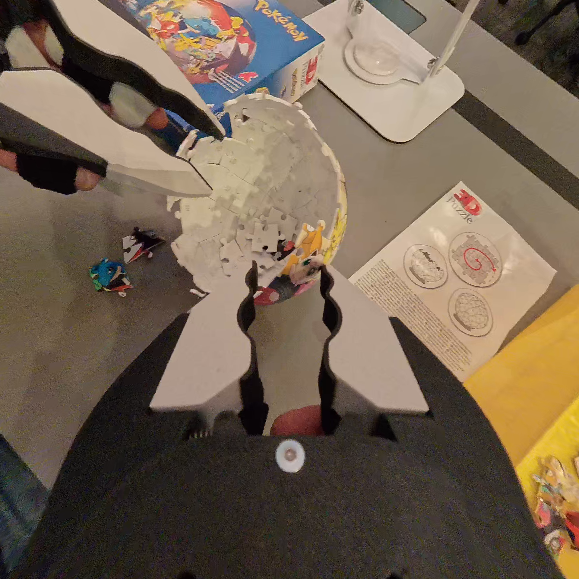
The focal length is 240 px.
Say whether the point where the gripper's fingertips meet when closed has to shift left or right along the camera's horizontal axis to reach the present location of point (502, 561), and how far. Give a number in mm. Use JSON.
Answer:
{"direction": "right", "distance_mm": 33}

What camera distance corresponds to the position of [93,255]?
22.2 centimetres

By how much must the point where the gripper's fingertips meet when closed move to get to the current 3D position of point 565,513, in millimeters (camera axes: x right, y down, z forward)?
(233, 204, 53)

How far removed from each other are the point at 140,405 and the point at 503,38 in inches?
102.20

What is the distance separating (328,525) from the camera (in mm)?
41

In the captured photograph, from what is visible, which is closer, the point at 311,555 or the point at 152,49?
the point at 311,555

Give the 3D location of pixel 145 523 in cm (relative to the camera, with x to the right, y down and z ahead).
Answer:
(-2.4, 3.9, 4.1)

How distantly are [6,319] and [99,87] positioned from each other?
0.197 m

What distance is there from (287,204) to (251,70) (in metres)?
0.158

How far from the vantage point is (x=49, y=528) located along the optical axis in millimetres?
43

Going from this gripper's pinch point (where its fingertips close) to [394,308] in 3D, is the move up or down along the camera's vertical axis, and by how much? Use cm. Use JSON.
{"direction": "down", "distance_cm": 3.4}

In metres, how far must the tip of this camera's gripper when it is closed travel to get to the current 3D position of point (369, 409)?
0.102

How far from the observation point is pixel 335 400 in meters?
0.073

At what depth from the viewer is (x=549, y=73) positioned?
4.918 ft

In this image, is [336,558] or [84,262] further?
[84,262]

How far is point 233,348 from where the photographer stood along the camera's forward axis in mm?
79

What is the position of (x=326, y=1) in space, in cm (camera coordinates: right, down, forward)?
(5.3, -42.0, 35.4)

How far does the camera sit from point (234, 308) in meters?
0.096

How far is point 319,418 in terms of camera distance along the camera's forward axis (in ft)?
0.645

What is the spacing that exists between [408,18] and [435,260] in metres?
0.391

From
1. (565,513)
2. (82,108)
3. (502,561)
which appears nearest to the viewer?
(502,561)

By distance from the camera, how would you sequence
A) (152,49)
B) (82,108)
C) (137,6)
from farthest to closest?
(137,6) > (152,49) > (82,108)

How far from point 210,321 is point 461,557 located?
0.082m

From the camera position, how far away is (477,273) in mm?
265

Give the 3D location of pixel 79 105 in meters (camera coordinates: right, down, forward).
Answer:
(-0.097, -0.085, 0.112)

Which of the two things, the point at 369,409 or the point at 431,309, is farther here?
the point at 431,309
